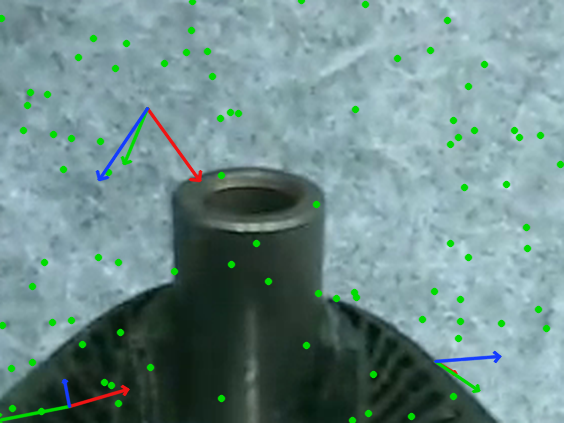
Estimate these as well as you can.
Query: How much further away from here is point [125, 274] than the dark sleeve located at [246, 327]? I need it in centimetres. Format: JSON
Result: {"result_cm": 4.6}
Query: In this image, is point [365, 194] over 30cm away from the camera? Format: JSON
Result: {"result": false}
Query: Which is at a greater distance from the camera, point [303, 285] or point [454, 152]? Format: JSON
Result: {"result": "point [454, 152]"}
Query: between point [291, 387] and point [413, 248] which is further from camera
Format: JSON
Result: {"result": "point [413, 248]"}
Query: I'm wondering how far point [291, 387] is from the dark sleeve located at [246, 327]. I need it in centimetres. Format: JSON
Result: {"result_cm": 1.0}
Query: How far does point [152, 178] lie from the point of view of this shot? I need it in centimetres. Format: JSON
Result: {"result_cm": 15.3}
